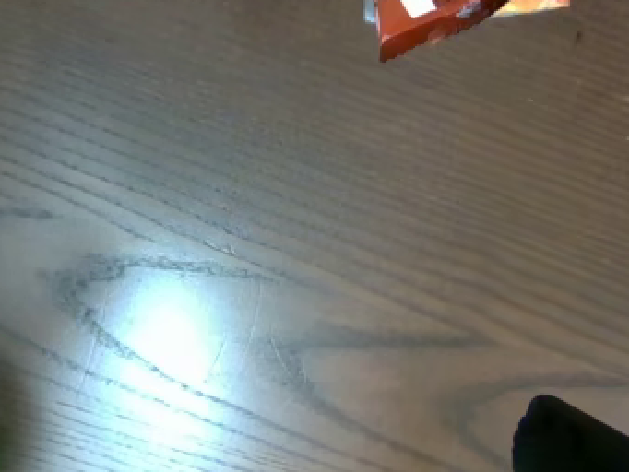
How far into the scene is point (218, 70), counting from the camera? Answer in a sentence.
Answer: I'd say 24.9 cm.
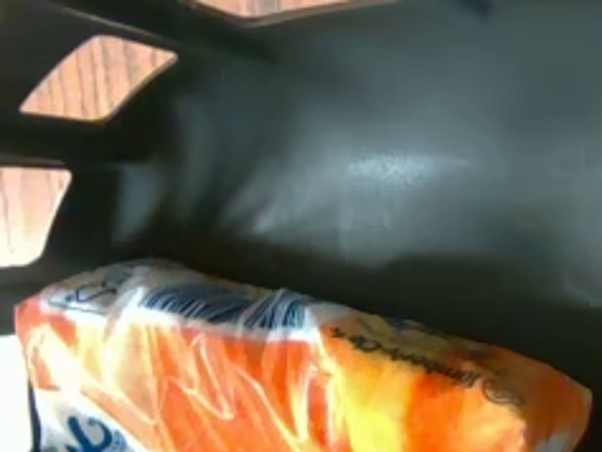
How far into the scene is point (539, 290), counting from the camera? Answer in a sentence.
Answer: I'd say 10.3 cm.
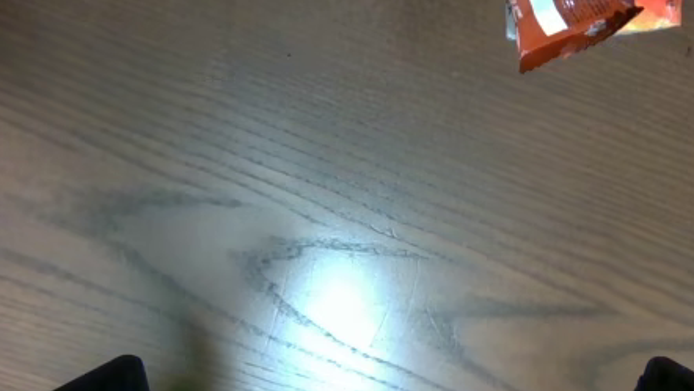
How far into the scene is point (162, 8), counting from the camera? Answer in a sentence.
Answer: I'd say 25.6 cm.
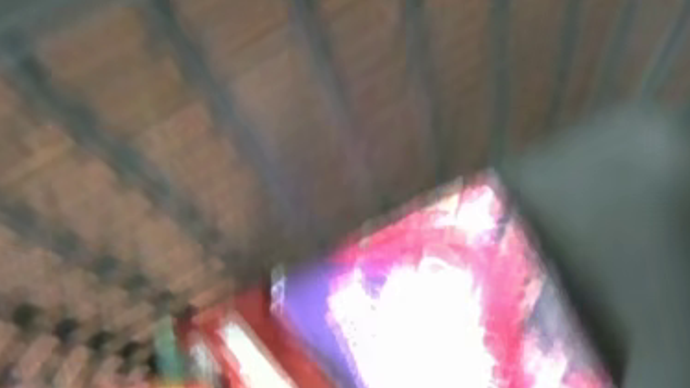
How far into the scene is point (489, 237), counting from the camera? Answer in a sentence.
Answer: I'd say 29.5 cm.
